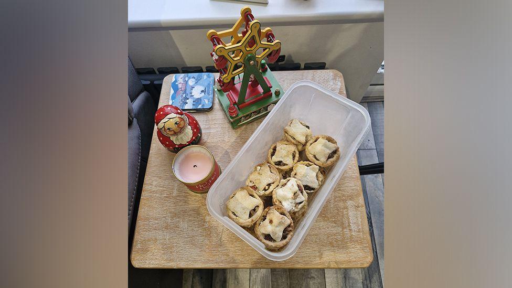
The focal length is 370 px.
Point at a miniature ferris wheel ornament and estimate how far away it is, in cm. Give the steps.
Position in the image: (245, 67)
Edges: (243, 8), (248, 122)
Apparent size = √((248 − 243)² + (122 − 8)²) = 114 px
Physical size ≈ 18.2 cm
Depth = focal length × physical size ÷ apparent size = 370 × 18.2 ÷ 114 = 59.1 cm
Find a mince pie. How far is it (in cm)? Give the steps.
Position in the image: (274, 227)
Edges: (272, 249), (277, 205)
Apparent size = √((277 − 272)² + (249 − 205)²) = 44 px
Physical size ≈ 6.4 cm
Depth = focal length × physical size ÷ apparent size = 370 × 6.4 ÷ 44 = 53.8 cm
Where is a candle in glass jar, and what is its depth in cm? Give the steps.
Position in the image: (195, 168)
Edges: (180, 150), (211, 186)
Apparent size = √((211 − 180)² + (186 − 150)²) = 48 px
Physical size ≈ 7.4 cm
Depth = focal length × physical size ÷ apparent size = 370 × 7.4 ÷ 48 = 57.0 cm
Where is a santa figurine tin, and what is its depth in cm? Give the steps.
Position in the image: (176, 128)
Edges: (156, 110), (194, 144)
Apparent size = √((194 − 156)² + (144 − 110)²) = 51 px
Physical size ≈ 8.1 cm
Depth = focal length × physical size ÷ apparent size = 370 × 8.1 ÷ 51 = 58.8 cm
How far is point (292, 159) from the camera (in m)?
0.60
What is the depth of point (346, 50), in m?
0.88
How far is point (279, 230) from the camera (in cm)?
53.2
